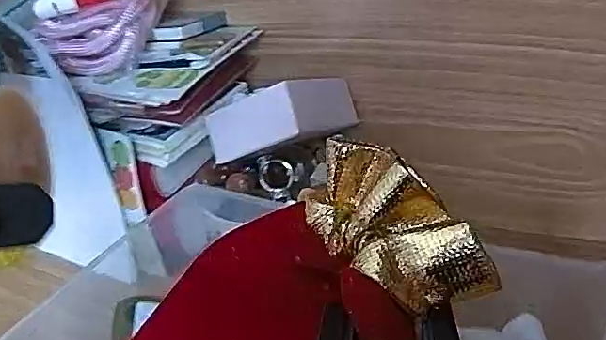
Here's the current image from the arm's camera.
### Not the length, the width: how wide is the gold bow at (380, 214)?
2.2 cm

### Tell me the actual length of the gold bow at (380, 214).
4.0 cm

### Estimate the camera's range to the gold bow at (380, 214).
11.6 cm

